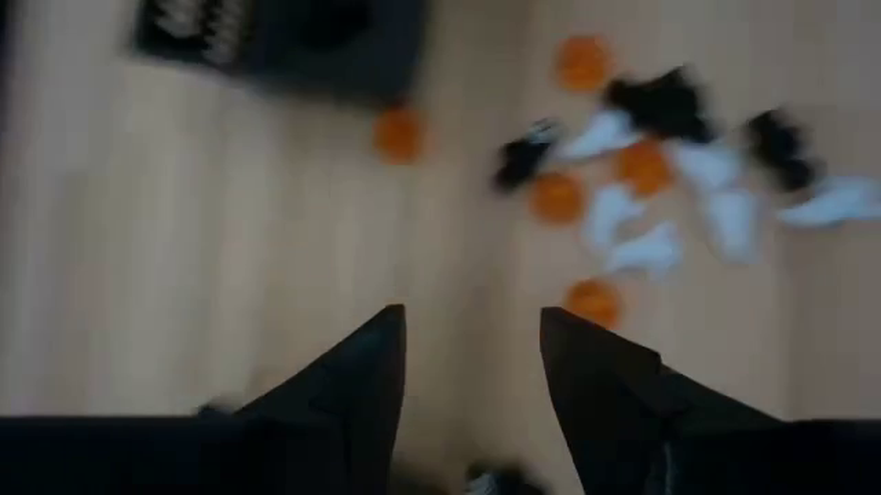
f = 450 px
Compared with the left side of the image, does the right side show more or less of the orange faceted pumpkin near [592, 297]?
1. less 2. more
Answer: 2
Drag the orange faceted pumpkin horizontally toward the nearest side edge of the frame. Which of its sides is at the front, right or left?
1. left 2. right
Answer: 2
